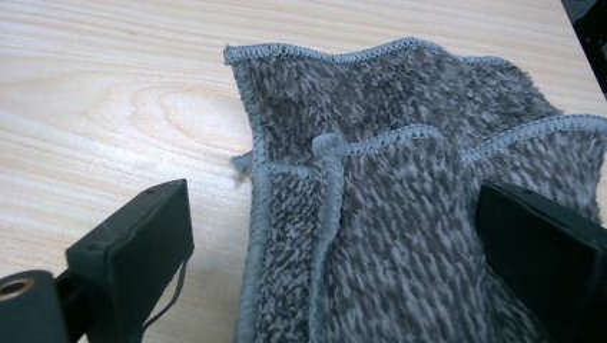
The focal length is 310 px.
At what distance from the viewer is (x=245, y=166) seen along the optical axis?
123 mm

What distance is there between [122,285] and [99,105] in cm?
11.2

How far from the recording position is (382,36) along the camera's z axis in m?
0.18

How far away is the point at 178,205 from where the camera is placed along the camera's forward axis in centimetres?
7.9

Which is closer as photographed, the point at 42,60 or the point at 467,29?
the point at 42,60

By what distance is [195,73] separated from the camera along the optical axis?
0.15 metres

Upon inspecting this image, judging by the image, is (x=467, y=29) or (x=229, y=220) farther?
(x=467, y=29)

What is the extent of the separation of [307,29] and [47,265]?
160 millimetres

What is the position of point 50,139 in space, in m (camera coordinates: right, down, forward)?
(-0.104, -0.013, 0.127)

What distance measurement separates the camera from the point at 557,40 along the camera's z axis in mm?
184

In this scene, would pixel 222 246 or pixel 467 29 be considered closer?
pixel 222 246

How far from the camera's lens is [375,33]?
0.18 m

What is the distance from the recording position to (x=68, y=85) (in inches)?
5.68

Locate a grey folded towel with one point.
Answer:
(400, 177)

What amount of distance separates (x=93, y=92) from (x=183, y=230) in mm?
104

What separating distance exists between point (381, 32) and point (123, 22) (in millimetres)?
145

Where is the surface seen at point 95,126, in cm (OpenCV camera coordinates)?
(-8.9, -1.9, 13.2)

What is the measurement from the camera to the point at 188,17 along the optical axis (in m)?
0.18
